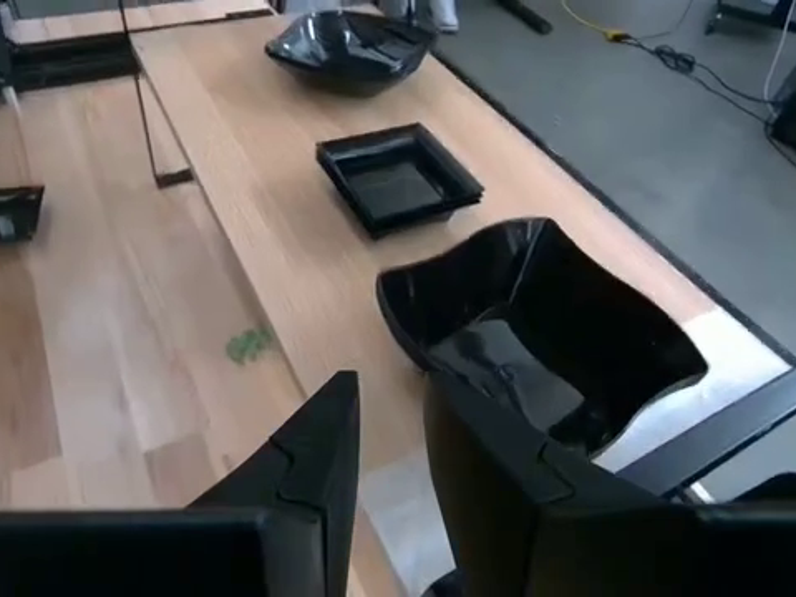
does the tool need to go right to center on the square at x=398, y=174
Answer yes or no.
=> yes
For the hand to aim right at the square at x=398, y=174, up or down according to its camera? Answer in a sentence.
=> For the jaws to point directly at the square at x=398, y=174, the camera frame direction is up.
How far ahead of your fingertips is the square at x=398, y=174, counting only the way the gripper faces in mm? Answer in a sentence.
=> The gripper's remaining advance to be level with the square at x=398, y=174 is 183 millimeters.
